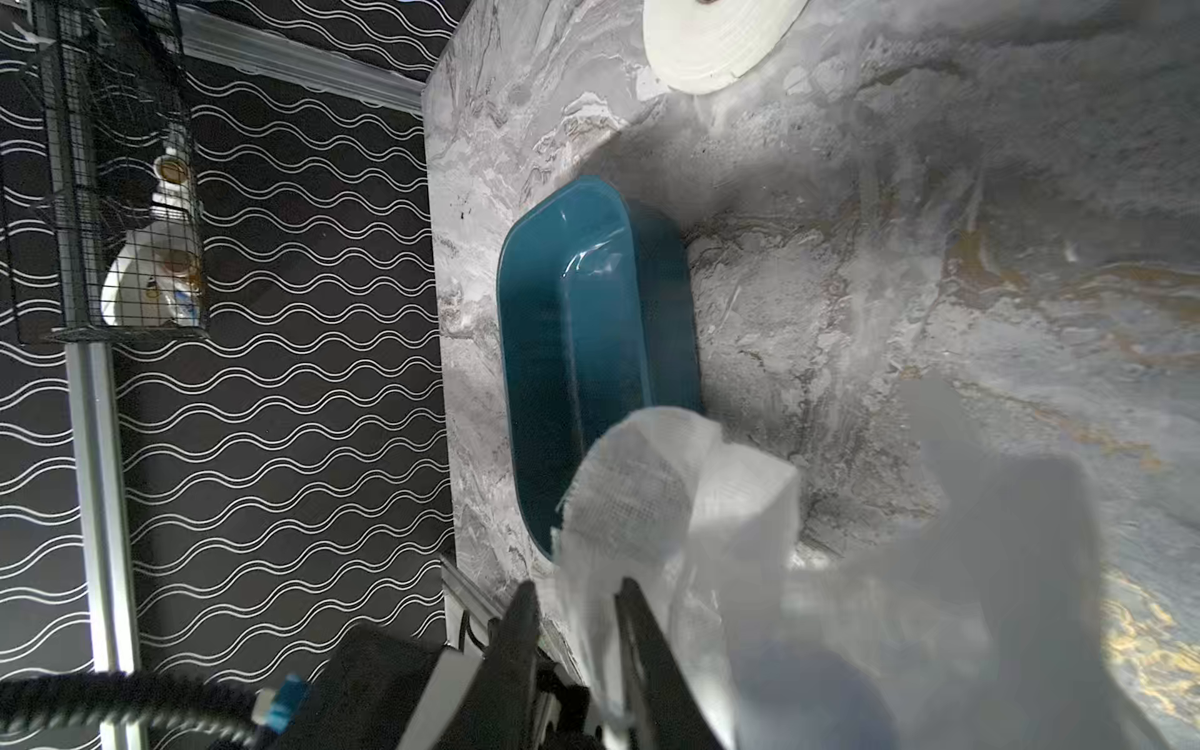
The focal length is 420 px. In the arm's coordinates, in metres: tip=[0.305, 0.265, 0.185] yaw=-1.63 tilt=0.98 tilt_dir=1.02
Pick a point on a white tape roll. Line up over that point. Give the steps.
White tape roll: at (706, 40)
Where the gripper would land: (875, 468)
Error right in the picture ≈ -0.088 m
Error up in the picture ≈ 0.221 m
Picture right, in the arm's axes = (cos(yaw), sin(yaw)) = (cos(-1.63), sin(-1.63)) = (-0.059, -0.998)
Picture up, in the arm's axes = (-sin(yaw), cos(yaw)) = (0.998, -0.059)
Move = error right × picture right + error up × picture up = -0.088 × (-0.059, -0.998) + 0.221 × (0.998, -0.059) = (0.226, 0.075) m
Goal = tip + move = (0.305, 0.265) + (0.226, 0.075) = (0.531, 0.340) m
Distance to move = √(0.226² + 0.075²) = 0.238 m
Already lined up (within 0.02 m)? 0.238 ≥ 0.02, so no
